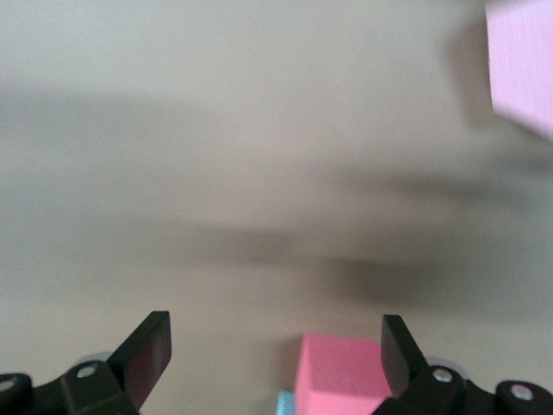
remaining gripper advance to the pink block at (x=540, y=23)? I'd say 2.7 centimeters.
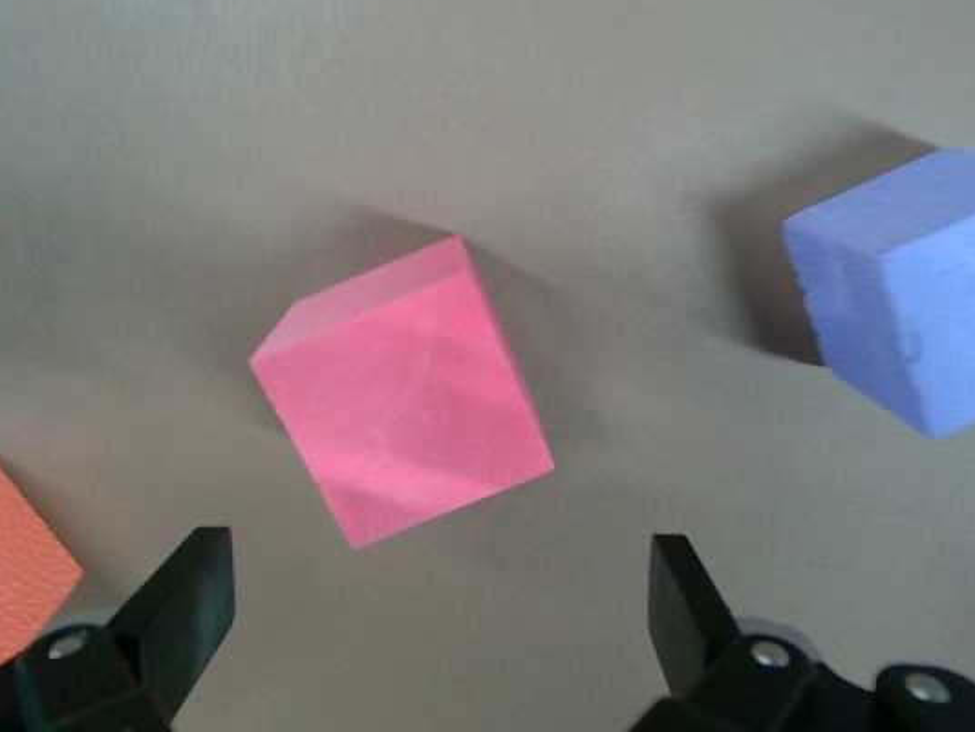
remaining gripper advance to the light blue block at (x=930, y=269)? I'd say 2.4 centimeters.
